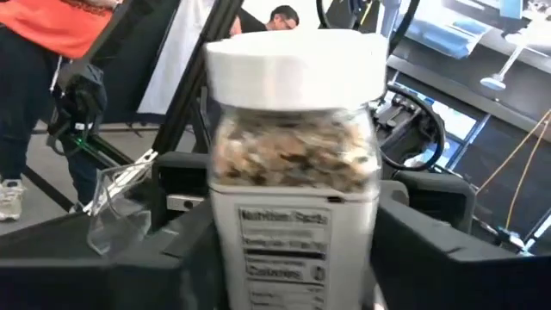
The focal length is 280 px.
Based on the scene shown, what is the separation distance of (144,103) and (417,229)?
10.667 feet

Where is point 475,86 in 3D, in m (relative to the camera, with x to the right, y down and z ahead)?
(2.515, -0.823, 3.451)

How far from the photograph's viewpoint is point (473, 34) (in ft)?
10.282

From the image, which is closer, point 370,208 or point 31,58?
point 370,208

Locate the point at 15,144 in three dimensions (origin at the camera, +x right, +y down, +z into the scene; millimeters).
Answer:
(-1135, -37, 1219)

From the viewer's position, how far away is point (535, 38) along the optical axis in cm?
283.8

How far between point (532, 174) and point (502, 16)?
207.0 centimetres

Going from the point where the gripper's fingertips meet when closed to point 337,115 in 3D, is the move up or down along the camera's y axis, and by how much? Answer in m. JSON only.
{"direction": "up", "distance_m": 0.028}

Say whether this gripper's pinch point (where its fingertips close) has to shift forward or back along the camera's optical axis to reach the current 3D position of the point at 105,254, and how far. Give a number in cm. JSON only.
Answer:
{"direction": "forward", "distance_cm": 29.3}

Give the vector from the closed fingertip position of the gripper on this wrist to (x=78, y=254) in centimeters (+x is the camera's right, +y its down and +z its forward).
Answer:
(-27.9, 12.2, 27.4)

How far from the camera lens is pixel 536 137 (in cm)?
340.8

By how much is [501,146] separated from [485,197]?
0.683 m

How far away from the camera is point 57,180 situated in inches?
66.42

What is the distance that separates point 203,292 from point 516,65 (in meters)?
4.490

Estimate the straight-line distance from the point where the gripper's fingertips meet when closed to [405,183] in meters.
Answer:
0.078

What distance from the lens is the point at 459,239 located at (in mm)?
65

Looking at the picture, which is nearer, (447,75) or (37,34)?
(37,34)

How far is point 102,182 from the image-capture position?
402 mm

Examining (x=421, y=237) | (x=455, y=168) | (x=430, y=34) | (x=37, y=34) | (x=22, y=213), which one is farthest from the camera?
(x=455, y=168)

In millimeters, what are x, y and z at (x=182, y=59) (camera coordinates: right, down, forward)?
(-980, -1004, 3023)

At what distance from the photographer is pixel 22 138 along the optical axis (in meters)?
1.216

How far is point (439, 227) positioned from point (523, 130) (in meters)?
4.548

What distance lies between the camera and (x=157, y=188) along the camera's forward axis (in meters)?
0.174

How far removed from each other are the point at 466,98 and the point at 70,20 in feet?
13.166

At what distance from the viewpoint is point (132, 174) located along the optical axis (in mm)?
482

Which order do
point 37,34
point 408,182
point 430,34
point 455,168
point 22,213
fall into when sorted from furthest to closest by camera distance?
point 455,168
point 430,34
point 22,213
point 37,34
point 408,182
